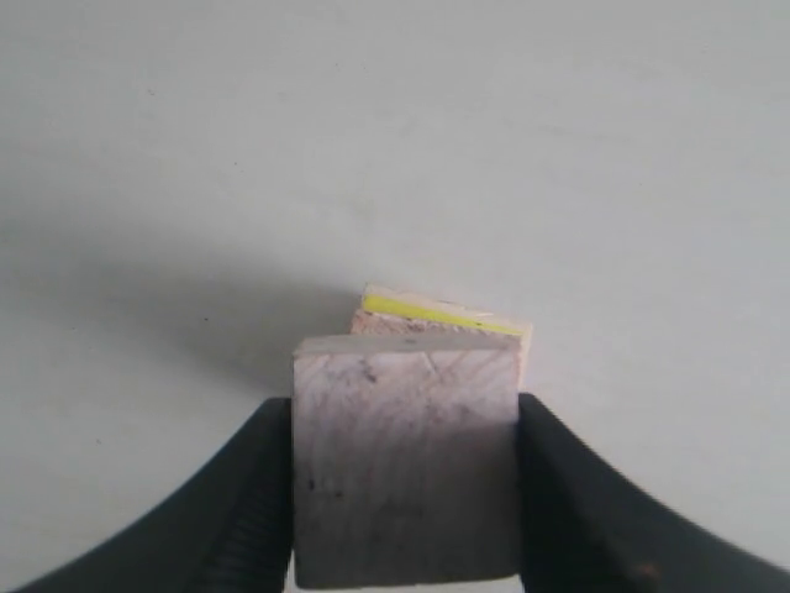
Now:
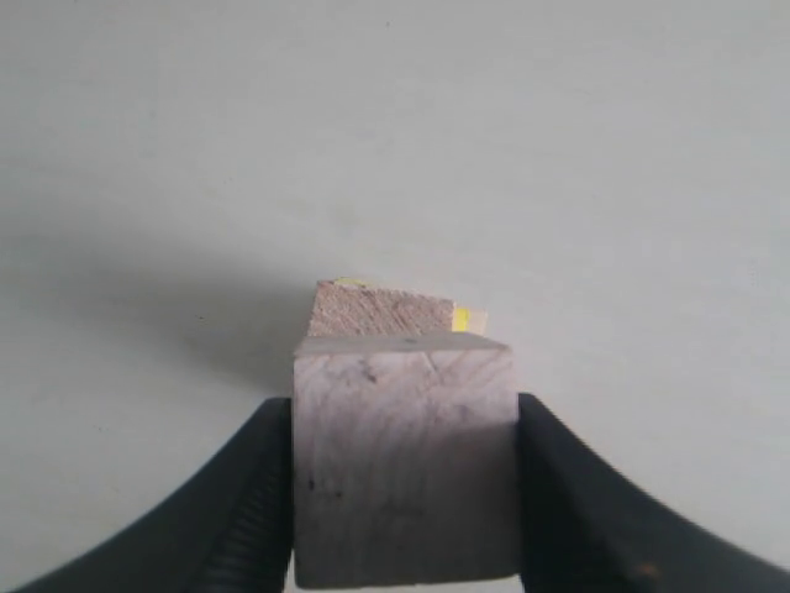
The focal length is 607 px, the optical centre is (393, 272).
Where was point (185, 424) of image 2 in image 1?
[191, 437]
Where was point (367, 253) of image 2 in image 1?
[390, 252]
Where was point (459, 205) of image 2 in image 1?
[493, 200]
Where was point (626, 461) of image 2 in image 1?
[675, 486]
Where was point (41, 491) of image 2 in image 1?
[36, 506]
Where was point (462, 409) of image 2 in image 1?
moved
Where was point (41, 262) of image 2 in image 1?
[32, 257]
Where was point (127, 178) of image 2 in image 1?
[125, 164]
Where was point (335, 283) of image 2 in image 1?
[376, 319]
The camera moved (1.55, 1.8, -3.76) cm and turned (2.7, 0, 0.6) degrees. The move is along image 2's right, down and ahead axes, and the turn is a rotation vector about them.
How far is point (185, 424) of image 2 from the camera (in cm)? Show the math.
Match in image 1: (191, 437)
Lens distortion: small
With the camera's turn undone = (191, 437) rotated by (-2.7, 0, -0.6) degrees = (190, 470)
Parallax in y = 470 - 424 = 46 px
Pixels from centre = 470 - 272 = 198 px
Depth = (focal length * move down - pixels from centre * move ahead) / parallax = (607 * 1.8 - 198 * (-3.76)) / 46 = (1092.6 - (-744.48)) / 46 = 1837.08 / 46 = 39.9 cm
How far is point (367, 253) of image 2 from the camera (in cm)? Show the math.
Match in image 1: (390, 252)
Lens distortion: small
With the camera's turn undone = (390, 252) rotated by (-2.7, 0, -0.6) degrees = (390, 281)
Parallax in y = 281 - 253 = 28 px
Pixels from centre = 281 - 272 = 9 px
Depth = (focal length * move down - pixels from centre * move ahead) / parallax = (607 * 1.8 - 9 * (-3.76)) / 28 = (1092.6 - (-33.84)) / 28 = 1126.44 / 28 = 40.2 cm
